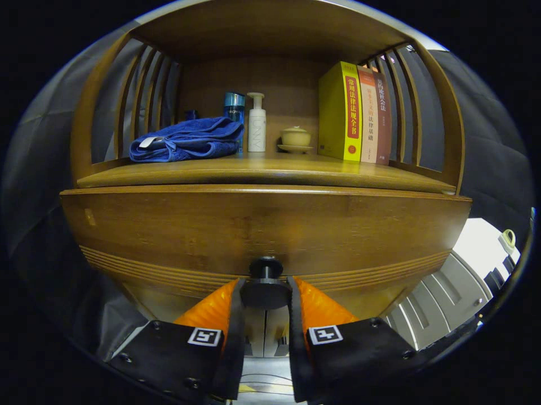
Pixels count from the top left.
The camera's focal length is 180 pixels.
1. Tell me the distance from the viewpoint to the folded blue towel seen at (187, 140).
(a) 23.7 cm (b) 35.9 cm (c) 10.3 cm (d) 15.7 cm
(a)
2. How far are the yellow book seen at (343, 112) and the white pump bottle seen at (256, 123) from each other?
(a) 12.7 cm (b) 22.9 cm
(b)
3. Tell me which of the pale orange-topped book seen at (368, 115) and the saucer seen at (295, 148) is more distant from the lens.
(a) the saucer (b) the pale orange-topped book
(a)
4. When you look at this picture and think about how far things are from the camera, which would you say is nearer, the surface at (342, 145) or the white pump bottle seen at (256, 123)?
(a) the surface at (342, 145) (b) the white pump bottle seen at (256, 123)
(a)
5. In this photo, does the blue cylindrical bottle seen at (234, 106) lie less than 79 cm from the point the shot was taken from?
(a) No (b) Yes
(b)
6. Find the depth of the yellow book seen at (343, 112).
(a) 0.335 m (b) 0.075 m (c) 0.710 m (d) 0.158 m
(a)
